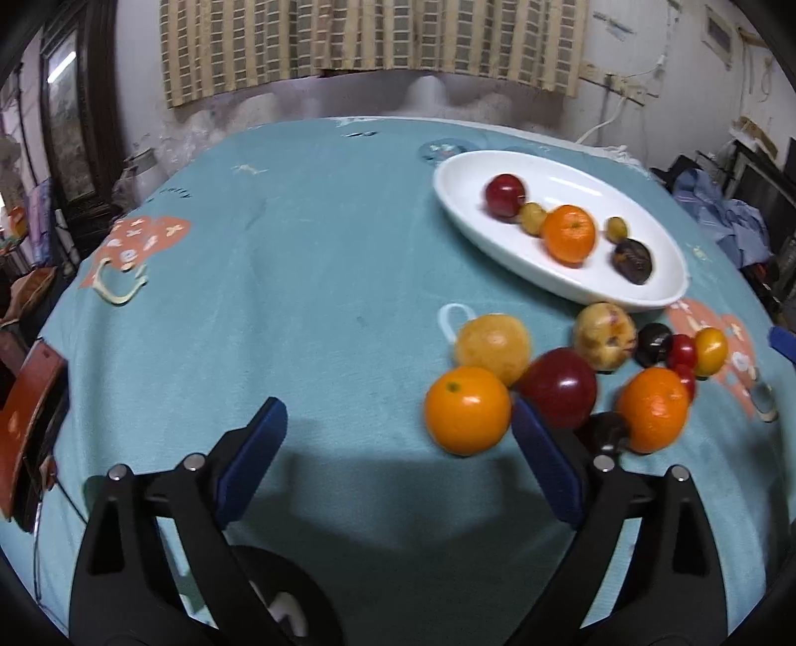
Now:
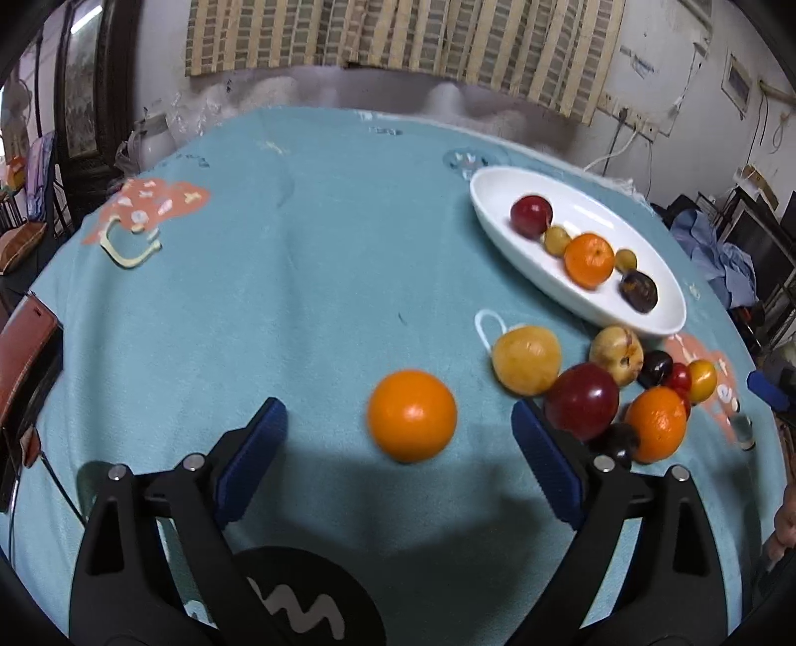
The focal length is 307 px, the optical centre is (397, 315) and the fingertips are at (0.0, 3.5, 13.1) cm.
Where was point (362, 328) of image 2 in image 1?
[321, 336]
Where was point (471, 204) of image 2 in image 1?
[436, 195]
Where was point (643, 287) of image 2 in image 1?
[634, 256]
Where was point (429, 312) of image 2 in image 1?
[390, 312]
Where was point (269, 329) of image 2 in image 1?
[236, 347]
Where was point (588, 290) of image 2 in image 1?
[572, 267]
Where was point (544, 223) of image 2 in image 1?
[517, 203]
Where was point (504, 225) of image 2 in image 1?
[477, 210]
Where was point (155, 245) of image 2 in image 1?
[142, 280]
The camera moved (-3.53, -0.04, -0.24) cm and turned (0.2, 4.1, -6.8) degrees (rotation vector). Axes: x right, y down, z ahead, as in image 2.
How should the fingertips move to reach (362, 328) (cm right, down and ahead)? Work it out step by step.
In image 1: (321, 336)
Lens distortion: small
With the camera's turn undone = (321, 336) rotated by (-0.2, -4.1, 6.8) degrees = (295, 327)
Parallax in x = 295 - 362 = -67 px
Pixels from centre = 295 - 397 = -102 px
Depth = (focal length * move right - pixels from centre * move ahead) / parallax = (307 * (-3.53) - (-102) * (-0.24)) / (-67) = (-1083.71 - 24.48) / (-67) = -1108.19 / (-67) = 16.5 cm
Right of the camera = (x - centre x) * depth / focal length = (362 - 397) * 16.5 / 307 = -1.9 cm
Down from the camera = (y - centre y) * depth / focal length = (328 - 315) * 16.5 / 307 = 0.7 cm
From the fingertips = (right, down, depth) - fingertips = (-1.9, 0.7, 16.5) - (0.0, 3.5, 13.1) = (-1.9, -2.8, 3.4) cm
Would closing now pinch that exact spot? no
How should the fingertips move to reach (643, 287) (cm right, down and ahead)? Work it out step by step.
In image 1: (634, 256)
Lens distortion: too large to triangulate
Depth by eye ≈ 20.9 cm
Right of the camera ≈ 22.1 cm
Down from the camera ≈ -2.4 cm
From the fingertips = (right, down, depth) - fingertips = (22.1, -2.4, 20.9) - (0.0, 3.5, 13.1) = (22.1, -5.9, 7.8) cm
Would closing now pinch that exact spot? no
